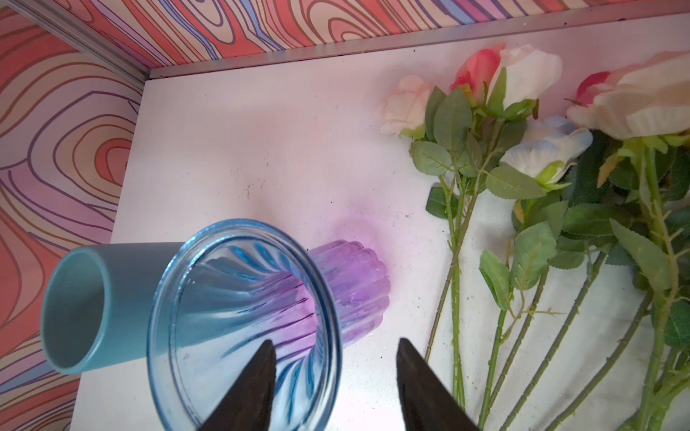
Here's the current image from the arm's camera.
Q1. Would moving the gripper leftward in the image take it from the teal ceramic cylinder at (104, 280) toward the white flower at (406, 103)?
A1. no

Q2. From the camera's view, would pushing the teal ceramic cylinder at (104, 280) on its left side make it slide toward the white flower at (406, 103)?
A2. yes

